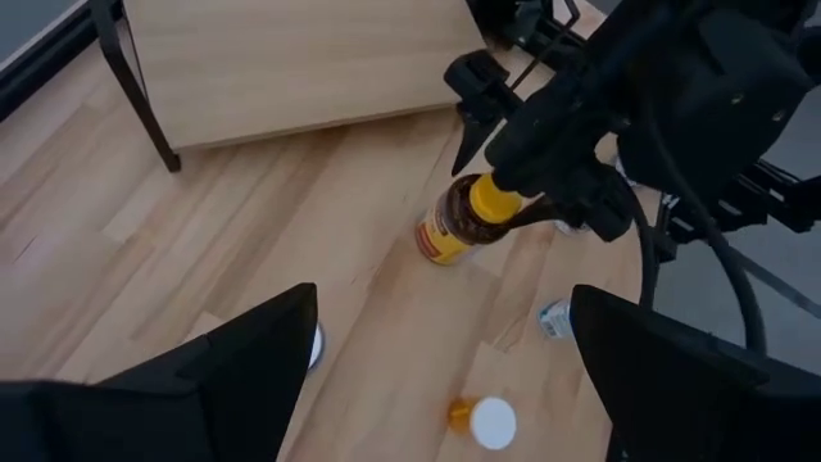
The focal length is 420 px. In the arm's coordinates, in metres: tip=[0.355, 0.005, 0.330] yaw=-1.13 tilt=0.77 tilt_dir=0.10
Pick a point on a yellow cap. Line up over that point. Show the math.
Yellow cap: at (494, 204)
Where the gripper would land: (318, 373)
Error right in the picture ≈ 0.128 m
Error up in the picture ≈ 0.138 m
Picture right, in the arm's axes = (cos(yaw), sin(yaw)) = (cos(-1.13), sin(-1.13)) = (0.427, -0.904)
Picture up, in the arm's axes = (-sin(yaw), cos(yaw)) = (0.904, 0.427)
Move = error right * picture right + error up * picture up = 0.128 * (0.427, -0.904) + 0.138 * (0.904, 0.427) = (0.179, -0.057) m
Goal = tip + move = (0.355, 0.005) + (0.179, -0.057) = (0.534, -0.052) m
Distance to move = sqrt(0.179^2 + (-0.057)^2) = 0.188 m
Lined up before moving (within 0.02 m)? 0.188 >= 0.02, so no
